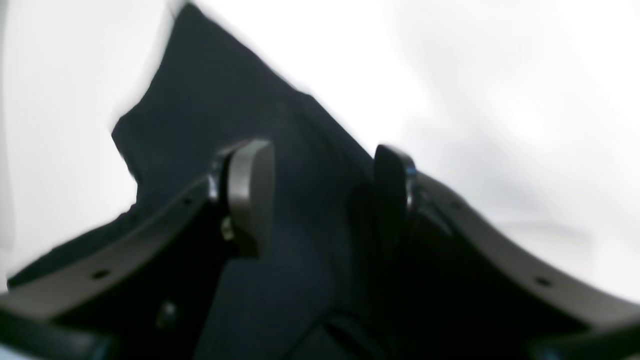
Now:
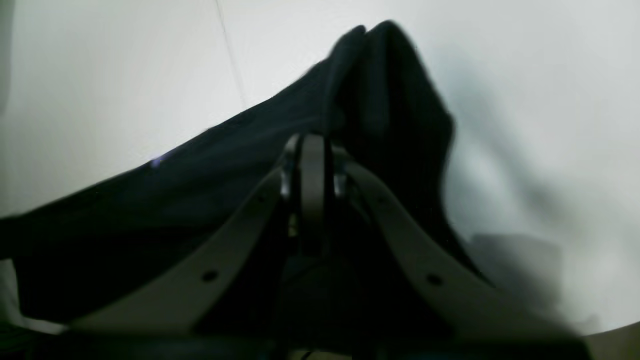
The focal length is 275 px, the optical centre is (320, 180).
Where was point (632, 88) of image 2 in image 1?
out of view
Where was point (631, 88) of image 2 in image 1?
out of view
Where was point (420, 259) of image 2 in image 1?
on the gripper
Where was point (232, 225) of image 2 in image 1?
on the gripper
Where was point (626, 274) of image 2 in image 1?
out of view
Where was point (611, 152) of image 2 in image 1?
out of view
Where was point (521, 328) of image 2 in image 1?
on the gripper
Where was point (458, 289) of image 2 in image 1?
on the gripper
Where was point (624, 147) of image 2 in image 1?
out of view
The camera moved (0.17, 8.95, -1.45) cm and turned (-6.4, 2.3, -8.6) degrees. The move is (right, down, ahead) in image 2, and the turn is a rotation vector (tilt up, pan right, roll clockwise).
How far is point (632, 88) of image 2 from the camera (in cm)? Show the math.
Match in image 1: out of view, so can't triangulate
Estimated depth ≈ 15.5 cm
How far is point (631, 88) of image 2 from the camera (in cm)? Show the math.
Match in image 1: out of view, so can't triangulate
Estimated depth ≈ 15.6 cm
